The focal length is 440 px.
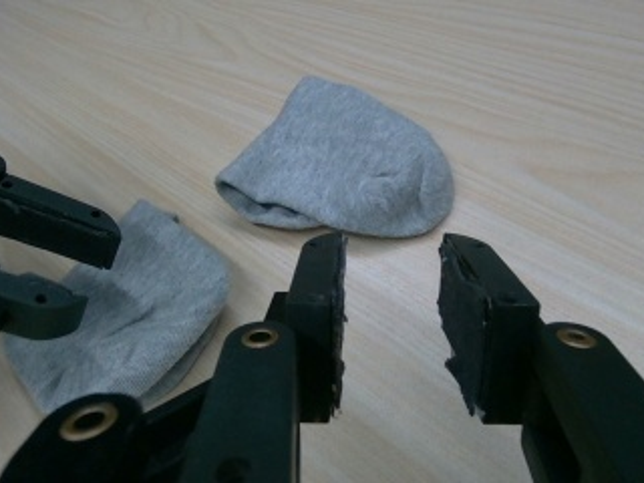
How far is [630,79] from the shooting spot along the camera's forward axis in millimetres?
219

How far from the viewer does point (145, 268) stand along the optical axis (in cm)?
19.1

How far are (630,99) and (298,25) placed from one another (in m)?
0.213

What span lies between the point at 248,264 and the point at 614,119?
0.623 ft

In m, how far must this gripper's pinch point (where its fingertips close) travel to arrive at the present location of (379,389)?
0.061

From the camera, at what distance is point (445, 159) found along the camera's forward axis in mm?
190

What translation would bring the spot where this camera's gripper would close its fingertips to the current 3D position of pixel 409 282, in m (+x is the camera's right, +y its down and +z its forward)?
(0.018, 0.010, 0.062)

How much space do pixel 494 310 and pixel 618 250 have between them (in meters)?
0.130

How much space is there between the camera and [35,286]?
14.4cm

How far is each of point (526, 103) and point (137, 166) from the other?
211 mm

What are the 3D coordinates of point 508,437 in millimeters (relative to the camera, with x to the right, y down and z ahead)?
(59, 62, 134)

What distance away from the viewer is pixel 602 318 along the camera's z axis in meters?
0.150

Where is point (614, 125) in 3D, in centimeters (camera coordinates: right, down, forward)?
(14.3, -5.7, 20.2)

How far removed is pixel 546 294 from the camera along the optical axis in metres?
0.159

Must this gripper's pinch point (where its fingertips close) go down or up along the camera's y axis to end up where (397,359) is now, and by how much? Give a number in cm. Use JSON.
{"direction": "down", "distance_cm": 3.6}

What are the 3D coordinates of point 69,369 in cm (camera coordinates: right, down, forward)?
(-9.4, 4.8, 17.1)

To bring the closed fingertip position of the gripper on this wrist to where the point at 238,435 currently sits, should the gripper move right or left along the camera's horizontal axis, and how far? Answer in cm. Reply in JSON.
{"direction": "left", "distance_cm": 2.7}

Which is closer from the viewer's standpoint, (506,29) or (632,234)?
(632,234)

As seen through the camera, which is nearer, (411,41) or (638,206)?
(638,206)

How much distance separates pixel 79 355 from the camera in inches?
6.79

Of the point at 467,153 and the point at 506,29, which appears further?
the point at 506,29

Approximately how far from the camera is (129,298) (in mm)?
184

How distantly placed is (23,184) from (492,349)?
165 mm

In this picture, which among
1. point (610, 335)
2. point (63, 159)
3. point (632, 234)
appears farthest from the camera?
point (63, 159)

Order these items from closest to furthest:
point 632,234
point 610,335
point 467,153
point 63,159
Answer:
point 610,335
point 632,234
point 467,153
point 63,159

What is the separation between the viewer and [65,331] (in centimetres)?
14.7

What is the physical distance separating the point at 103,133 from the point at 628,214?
28.0 centimetres
